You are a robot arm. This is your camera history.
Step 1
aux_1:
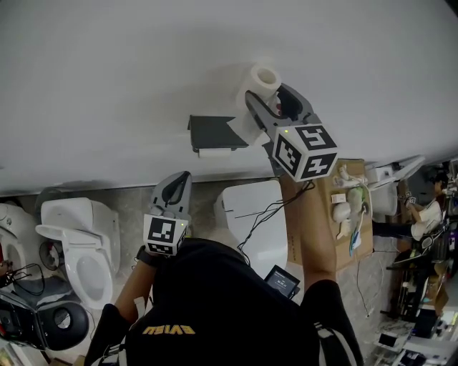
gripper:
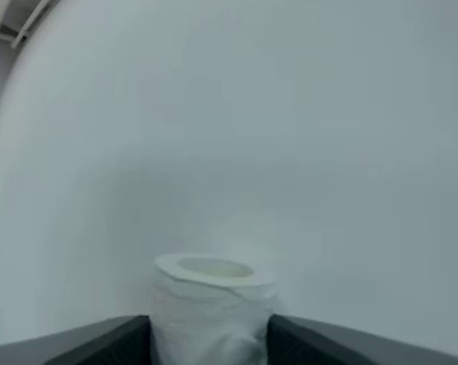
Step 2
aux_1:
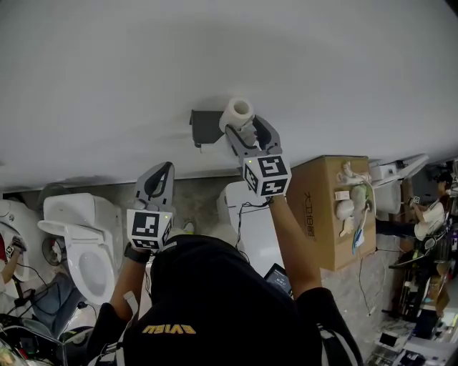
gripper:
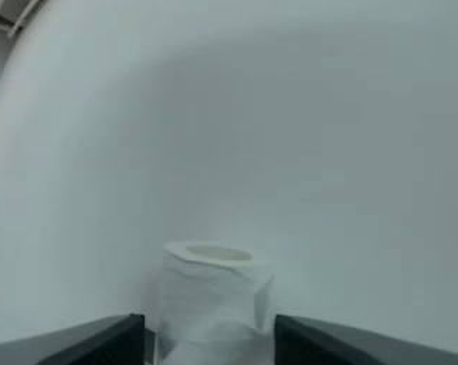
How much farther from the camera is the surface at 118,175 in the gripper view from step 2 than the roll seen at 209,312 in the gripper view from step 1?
14.6 centimetres
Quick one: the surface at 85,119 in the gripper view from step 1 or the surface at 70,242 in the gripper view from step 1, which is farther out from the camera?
The surface at 85,119 in the gripper view from step 1
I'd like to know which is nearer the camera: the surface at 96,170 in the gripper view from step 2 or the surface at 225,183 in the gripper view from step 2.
The surface at 225,183 in the gripper view from step 2
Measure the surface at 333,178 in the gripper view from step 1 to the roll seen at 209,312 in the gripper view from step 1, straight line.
9.6 centimetres
